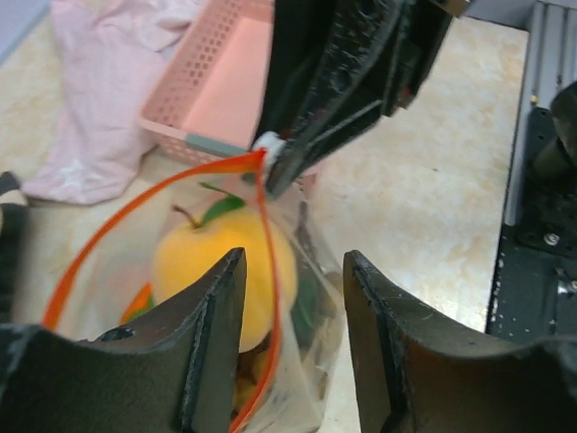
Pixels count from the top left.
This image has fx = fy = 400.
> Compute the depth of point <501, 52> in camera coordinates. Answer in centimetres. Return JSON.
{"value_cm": 56.1}
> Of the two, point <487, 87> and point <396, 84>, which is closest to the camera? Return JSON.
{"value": "point <396, 84>"}
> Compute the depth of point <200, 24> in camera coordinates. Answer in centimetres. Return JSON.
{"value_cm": 49.1}
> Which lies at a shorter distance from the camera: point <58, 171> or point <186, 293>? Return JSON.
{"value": "point <186, 293>"}
